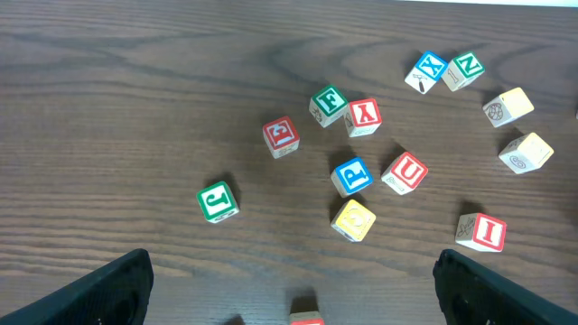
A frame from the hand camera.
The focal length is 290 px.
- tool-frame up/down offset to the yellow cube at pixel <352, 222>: down by 104 mm
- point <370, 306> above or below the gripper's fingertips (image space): below
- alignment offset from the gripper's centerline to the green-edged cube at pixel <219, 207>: left by 68 mm, down by 90 mm
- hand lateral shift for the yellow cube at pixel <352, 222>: right by 60 mm
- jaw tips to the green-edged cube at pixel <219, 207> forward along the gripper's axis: 163 mm
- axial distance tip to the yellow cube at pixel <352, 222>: 158 mm
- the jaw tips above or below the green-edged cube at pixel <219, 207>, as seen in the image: below
